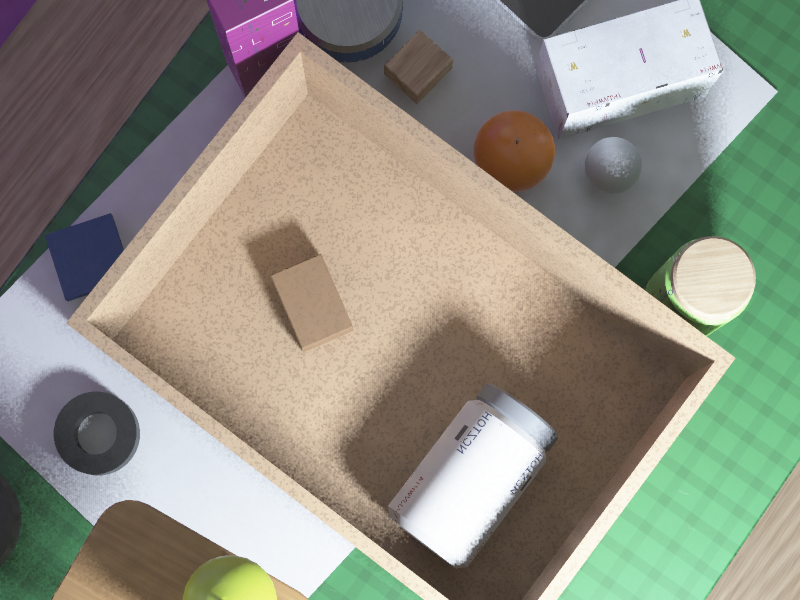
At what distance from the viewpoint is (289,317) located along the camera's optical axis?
131.0cm

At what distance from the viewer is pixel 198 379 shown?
4.352 feet

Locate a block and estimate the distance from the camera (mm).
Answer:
[418, 66], 1338 mm

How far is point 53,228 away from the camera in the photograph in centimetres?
134.7

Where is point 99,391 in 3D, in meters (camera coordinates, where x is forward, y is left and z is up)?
(1.328, 0.226, -0.069)

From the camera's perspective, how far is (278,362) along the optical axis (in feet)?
4.359

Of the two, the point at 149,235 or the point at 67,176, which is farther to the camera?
the point at 67,176

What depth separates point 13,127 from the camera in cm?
202.3

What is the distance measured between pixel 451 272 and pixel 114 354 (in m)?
0.274

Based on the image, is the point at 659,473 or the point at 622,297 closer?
the point at 622,297

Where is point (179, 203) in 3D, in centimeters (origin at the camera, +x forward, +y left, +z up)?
(122.6, 15.3, 6.7)

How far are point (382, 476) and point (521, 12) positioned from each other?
1.220 feet

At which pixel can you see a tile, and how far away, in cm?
(84,254), 133.2 cm

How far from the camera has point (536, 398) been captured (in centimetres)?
132.6

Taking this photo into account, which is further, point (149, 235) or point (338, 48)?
point (338, 48)

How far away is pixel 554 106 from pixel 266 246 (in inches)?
9.52

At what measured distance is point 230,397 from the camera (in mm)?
1325

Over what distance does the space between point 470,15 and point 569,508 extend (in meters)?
0.387

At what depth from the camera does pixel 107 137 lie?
2022mm
